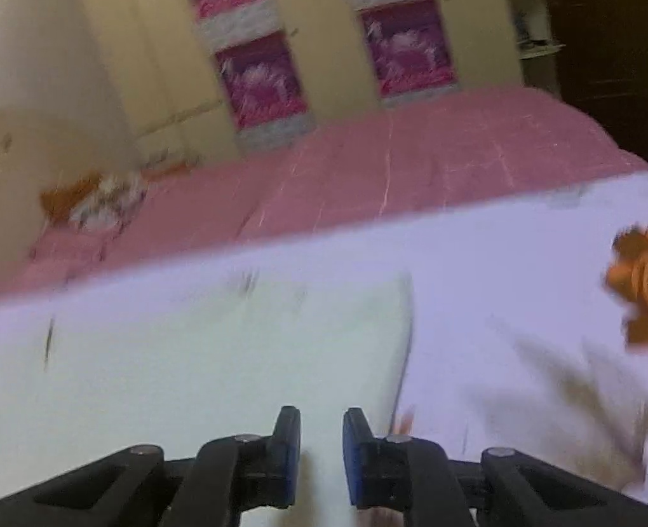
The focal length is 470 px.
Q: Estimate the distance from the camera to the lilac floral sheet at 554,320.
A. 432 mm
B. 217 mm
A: B
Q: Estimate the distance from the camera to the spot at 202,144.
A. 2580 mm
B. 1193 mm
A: A
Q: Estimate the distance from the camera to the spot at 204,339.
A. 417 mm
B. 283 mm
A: B
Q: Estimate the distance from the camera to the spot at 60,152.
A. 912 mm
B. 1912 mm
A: B
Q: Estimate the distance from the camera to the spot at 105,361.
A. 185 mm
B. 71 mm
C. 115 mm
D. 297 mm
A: D
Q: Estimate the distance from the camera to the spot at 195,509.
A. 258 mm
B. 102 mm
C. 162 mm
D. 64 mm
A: D
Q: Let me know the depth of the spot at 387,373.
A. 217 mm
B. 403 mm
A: A
